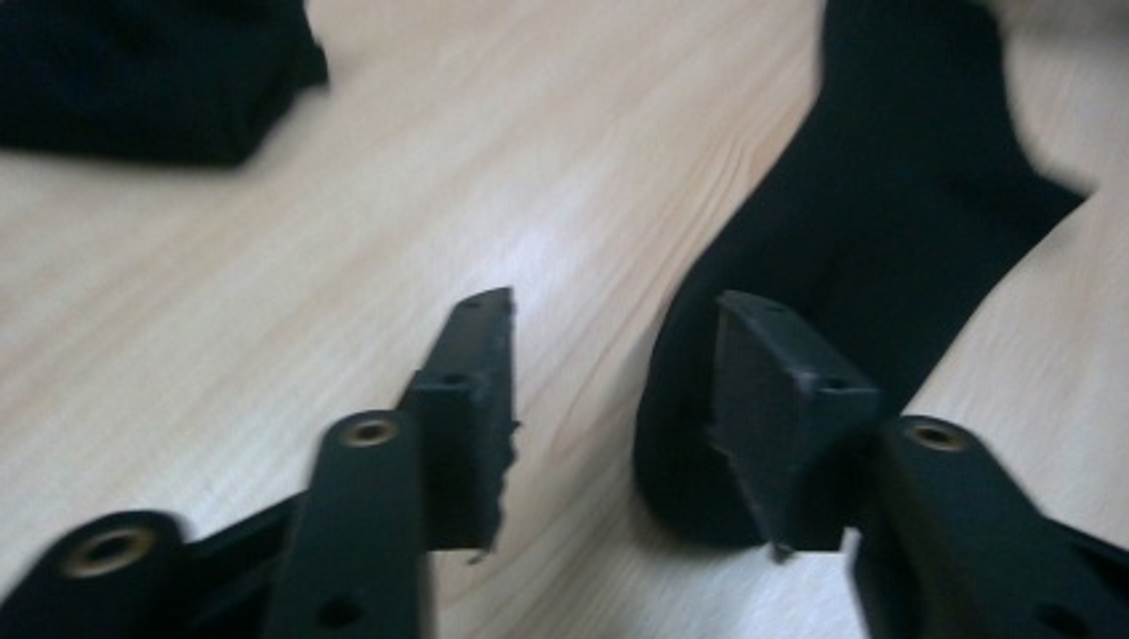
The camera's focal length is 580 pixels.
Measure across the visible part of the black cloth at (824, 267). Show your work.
True size ≈ 7.2 cm
Endpoints: (730, 218), (954, 335)
Apparent size = √((954 − 730)² + (335 − 218)²) = 253 px
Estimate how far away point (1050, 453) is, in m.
0.147
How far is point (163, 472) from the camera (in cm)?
13.1
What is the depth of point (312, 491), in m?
0.061
